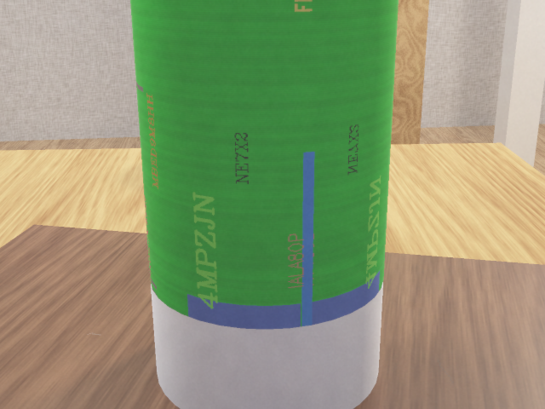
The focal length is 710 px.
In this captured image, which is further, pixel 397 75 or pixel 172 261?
pixel 397 75

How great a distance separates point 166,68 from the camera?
21.1 centimetres

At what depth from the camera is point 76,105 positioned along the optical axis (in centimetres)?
313.6

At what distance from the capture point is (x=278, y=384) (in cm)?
23.6

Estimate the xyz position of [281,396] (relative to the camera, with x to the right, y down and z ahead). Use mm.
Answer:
(3, 65, 238)

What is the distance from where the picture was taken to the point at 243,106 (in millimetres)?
204

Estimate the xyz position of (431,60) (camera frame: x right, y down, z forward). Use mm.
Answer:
(729, -659, 3246)

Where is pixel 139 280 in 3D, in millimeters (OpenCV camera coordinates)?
(-67, 38, 354)

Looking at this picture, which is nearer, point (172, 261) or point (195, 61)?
point (195, 61)

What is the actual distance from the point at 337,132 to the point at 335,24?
32mm

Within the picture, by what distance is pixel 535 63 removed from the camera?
239.5cm

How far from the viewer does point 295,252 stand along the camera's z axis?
0.221m

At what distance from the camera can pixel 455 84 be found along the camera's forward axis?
10.818 ft

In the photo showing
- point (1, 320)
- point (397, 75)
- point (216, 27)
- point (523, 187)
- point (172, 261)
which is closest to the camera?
point (216, 27)

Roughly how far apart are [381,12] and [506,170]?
34.5cm

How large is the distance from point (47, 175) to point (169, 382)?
0.305m

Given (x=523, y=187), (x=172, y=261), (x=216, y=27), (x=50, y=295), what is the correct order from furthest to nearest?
(x=523, y=187) → (x=50, y=295) → (x=172, y=261) → (x=216, y=27)

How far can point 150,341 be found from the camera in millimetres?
299

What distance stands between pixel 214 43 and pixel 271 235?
60mm

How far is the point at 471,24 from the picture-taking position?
10.530 ft

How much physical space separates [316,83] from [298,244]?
50 mm

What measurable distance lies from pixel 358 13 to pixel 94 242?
9.66 inches

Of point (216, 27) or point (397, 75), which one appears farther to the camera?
point (397, 75)
